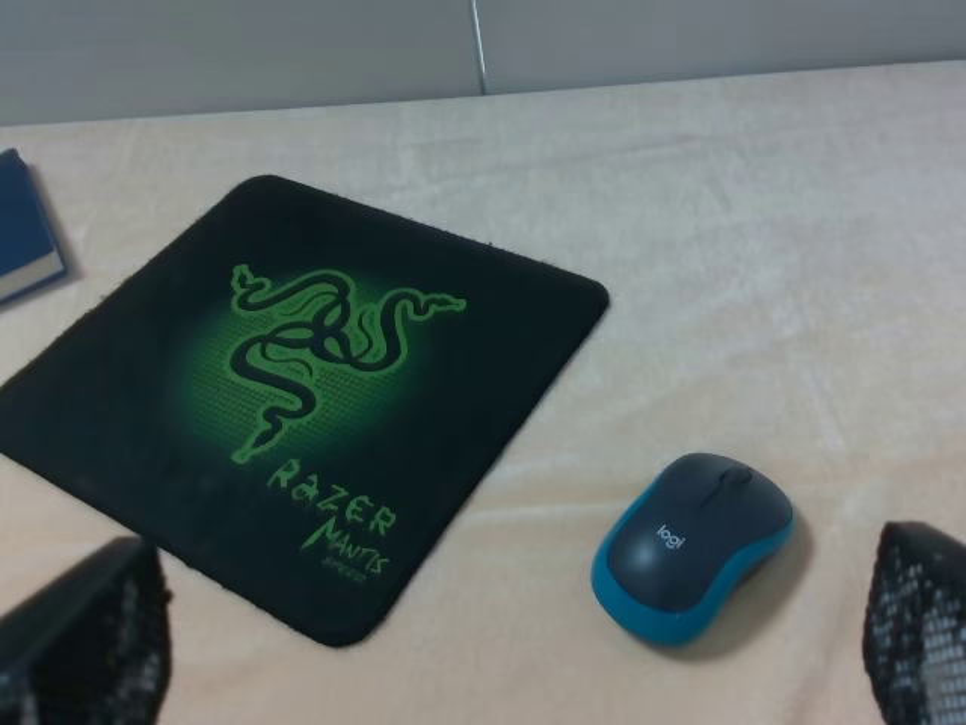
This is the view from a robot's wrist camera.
Find the left/right offset of the mouse relative to the tips of the gripper. Use inches.
Right: 3.6 inches.
How far forward must the end effector still travel before its fingertips come level with the mouse? Use inches.
8.8 inches.
